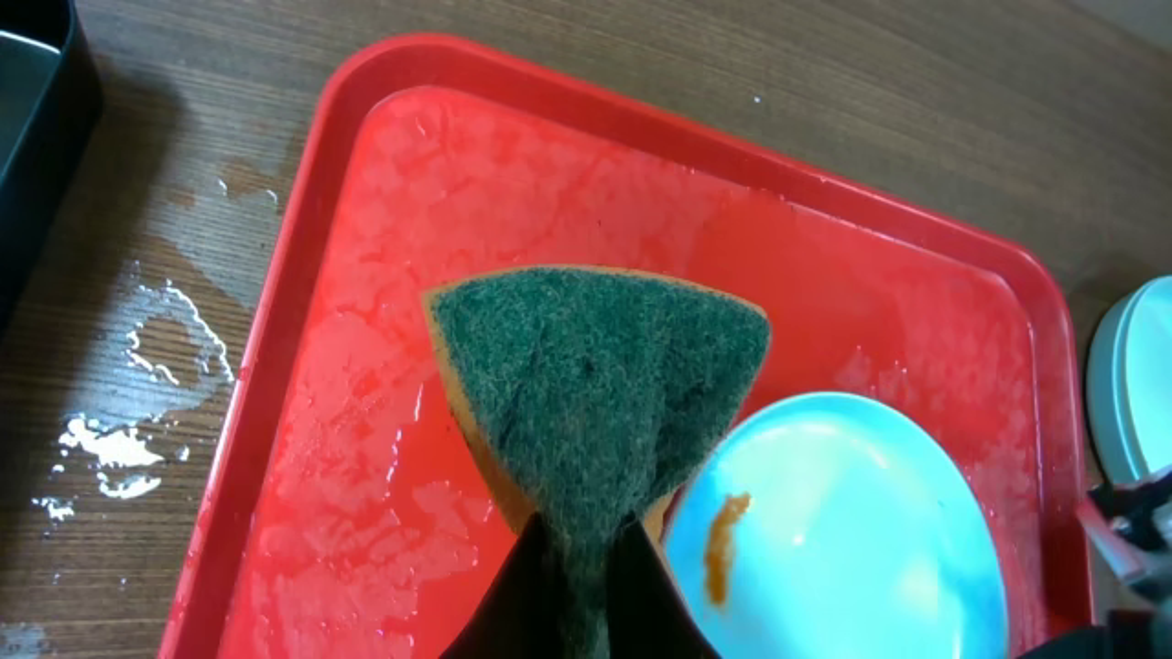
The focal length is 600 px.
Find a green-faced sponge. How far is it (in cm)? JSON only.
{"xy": [599, 359], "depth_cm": 9.5}
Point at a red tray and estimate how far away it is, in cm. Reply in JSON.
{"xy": [486, 165], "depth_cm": 24.6}
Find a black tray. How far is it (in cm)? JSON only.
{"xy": [50, 88], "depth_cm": 16.7}
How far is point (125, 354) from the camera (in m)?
0.19
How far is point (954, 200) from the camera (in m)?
0.35
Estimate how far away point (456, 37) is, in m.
0.24
